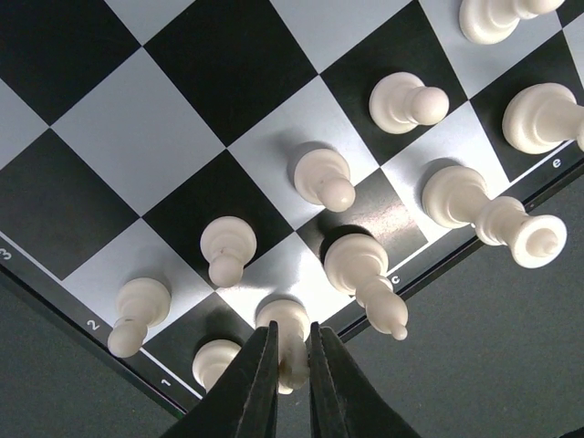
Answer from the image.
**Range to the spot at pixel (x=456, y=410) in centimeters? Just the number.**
16.9

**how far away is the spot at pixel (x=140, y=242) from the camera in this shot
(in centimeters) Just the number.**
10.4

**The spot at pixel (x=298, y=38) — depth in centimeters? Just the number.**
9.0

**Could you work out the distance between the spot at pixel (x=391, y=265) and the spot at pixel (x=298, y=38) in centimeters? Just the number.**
7.4

